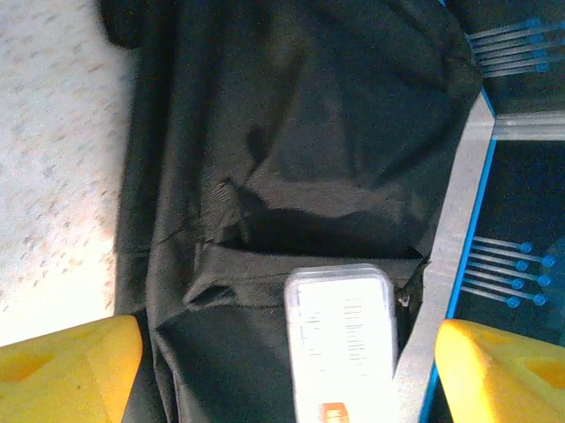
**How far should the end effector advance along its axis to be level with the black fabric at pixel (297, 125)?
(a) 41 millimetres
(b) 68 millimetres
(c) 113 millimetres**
(c) 113 millimetres

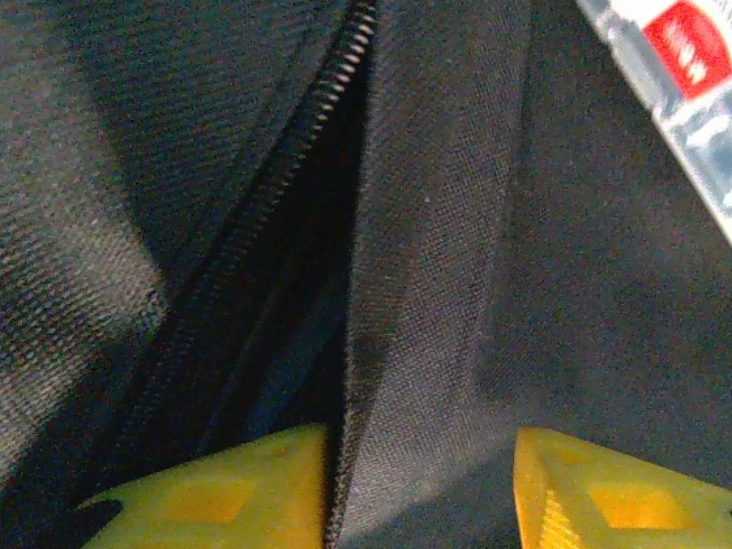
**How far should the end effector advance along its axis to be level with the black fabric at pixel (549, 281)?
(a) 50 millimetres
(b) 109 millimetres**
(a) 50 millimetres

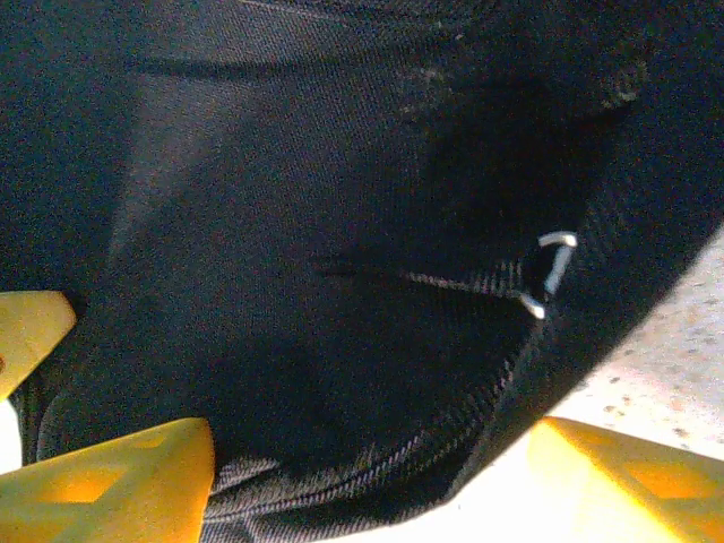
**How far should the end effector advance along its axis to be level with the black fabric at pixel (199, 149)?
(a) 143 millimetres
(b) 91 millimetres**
(b) 91 millimetres

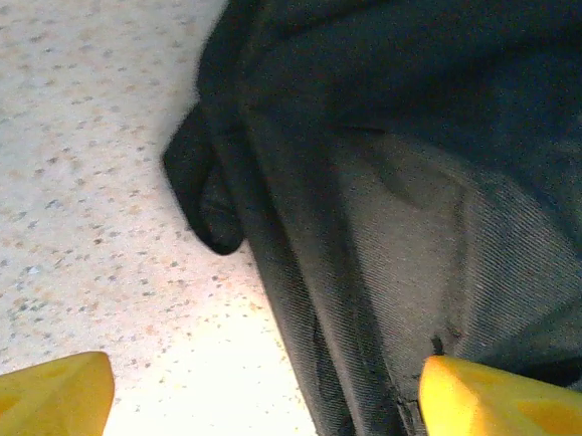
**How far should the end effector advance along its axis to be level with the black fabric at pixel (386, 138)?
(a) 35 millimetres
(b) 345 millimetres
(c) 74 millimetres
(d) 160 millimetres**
(c) 74 millimetres

